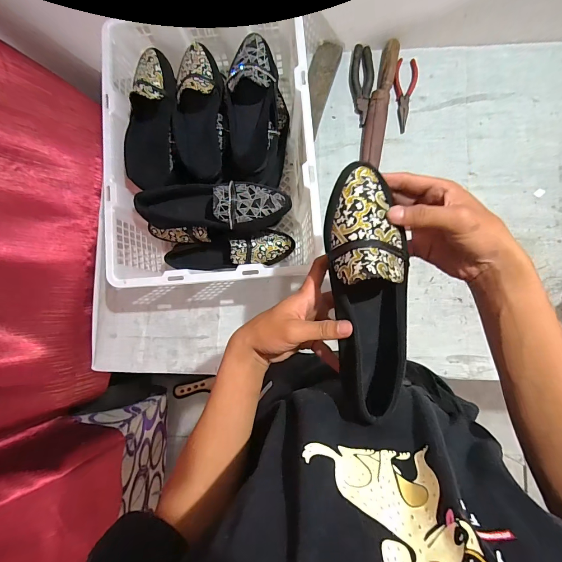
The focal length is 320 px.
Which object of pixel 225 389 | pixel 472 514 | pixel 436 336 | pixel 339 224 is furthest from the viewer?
pixel 436 336

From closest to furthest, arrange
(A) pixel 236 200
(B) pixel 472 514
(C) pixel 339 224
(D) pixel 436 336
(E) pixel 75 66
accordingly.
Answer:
1. (B) pixel 472 514
2. (C) pixel 339 224
3. (A) pixel 236 200
4. (D) pixel 436 336
5. (E) pixel 75 66

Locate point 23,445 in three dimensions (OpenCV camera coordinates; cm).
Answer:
(-59.8, 38.1, 74.3)

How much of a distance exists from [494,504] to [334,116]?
26.72 inches

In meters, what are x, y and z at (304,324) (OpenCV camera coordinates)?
(0.024, 0.045, 0.326)

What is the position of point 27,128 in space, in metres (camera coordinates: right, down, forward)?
(-0.472, -0.284, 0.596)

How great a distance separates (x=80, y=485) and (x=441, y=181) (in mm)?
849

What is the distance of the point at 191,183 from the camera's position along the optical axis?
1.862ft

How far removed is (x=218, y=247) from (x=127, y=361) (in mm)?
300

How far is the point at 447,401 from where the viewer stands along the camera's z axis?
465 millimetres

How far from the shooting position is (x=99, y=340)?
66.9cm

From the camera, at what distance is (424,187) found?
0.334 metres

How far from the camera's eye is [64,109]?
650mm

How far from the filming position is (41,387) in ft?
2.175

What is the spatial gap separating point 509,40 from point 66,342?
106.3 centimetres

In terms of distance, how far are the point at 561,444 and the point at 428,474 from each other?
15.3 cm

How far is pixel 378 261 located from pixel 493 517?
0.624 ft

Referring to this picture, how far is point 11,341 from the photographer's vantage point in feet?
1.959

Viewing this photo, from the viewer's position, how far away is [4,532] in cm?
56.3

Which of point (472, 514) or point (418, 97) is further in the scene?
point (418, 97)

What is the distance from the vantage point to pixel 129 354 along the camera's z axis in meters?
0.661

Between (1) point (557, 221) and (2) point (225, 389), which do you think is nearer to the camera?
(2) point (225, 389)

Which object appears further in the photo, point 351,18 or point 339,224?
point 351,18
